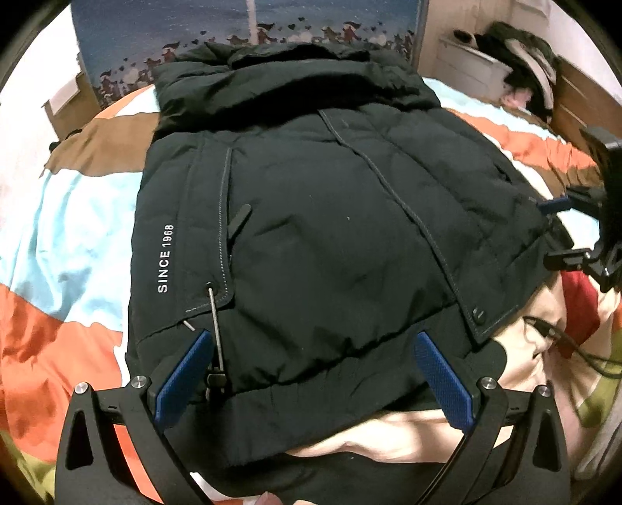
Query: Can you tell how far the surface at (x=211, y=182) is from the camera (centimeters)? Return JSON.
Result: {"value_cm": 18.3}
Query: Find the distance between the surface at (x=353, y=201) and the surface at (x=388, y=411). [centimeters] Return JSON.
Result: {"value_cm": 14.3}
Query: Which has more distance from the camera: the surface at (x=388, y=411) or the surface at (x=164, y=140)? Return JSON.
Result: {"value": "surface at (x=164, y=140)"}
Query: depth of the surface at (x=195, y=405)
[centimeters] Return JSON.
Result: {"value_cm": 10.7}
Query: How far are the surface at (x=143, y=155) and the surface at (x=164, y=140) from each other (centimeters)? Return JSON.
Result: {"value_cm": 5.0}
Query: Could you estimate how far the surface at (x=143, y=155) is from the camera (centimeters)? Return JSON.
Result: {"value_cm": 23.8}
Query: How far away from the viewer does the surface at (x=353, y=201) sit (centimeters)? Return JSON.
Result: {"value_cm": 16.6}
Query: How far is the surface at (x=336, y=308) away from the surface at (x=195, y=405) (centimeters)? Return JSON.
Result: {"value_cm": 10.2}
